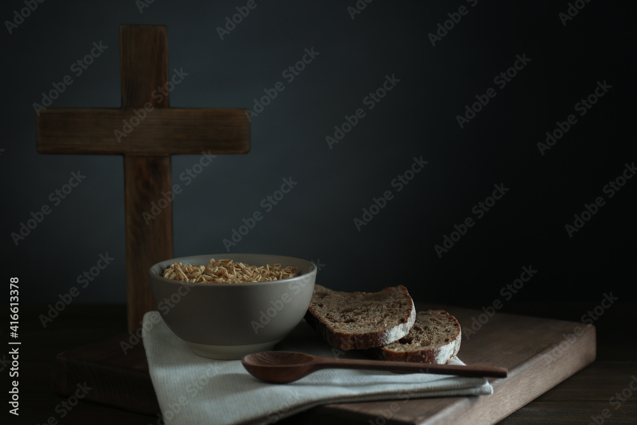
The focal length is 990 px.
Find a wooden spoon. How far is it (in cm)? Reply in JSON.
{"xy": [311, 364], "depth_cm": 73.8}
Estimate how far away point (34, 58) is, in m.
1.112
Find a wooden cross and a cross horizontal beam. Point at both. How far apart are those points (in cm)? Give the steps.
Wooden cross: pixel (144, 147), depth: about 91.8 cm
Cross horizontal beam: pixel (146, 132), depth: about 91.6 cm
Difference in the image plane: about 1.4 cm
Depth difference = 91.8 - 91.6 = 0.2 cm
Distance = sqrt(difference in the image plane^2 + depth difference^2) = sqrt(1.4^2 + 0.2^2) = 1.4 cm
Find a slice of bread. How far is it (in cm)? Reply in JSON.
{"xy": [361, 316], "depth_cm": 84.1}
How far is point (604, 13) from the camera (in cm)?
113.7
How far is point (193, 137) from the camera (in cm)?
92.1
